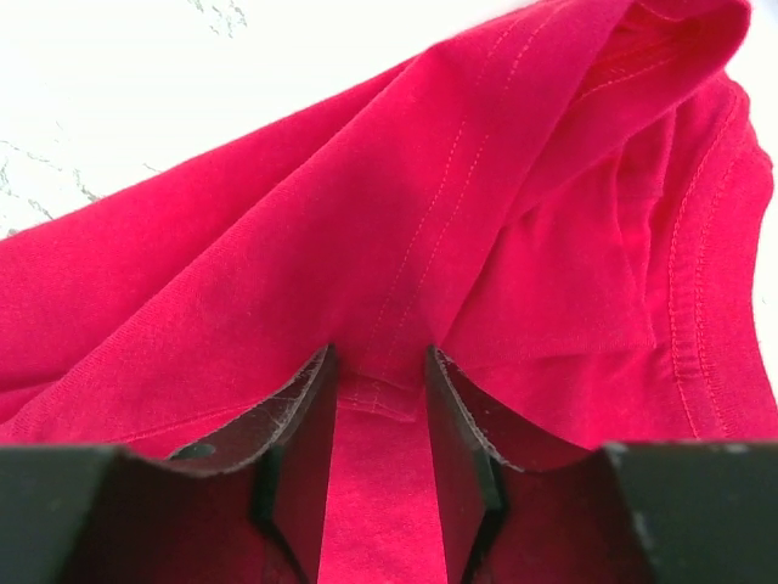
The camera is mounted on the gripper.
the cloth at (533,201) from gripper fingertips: 67 millimetres
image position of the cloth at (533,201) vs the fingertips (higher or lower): higher
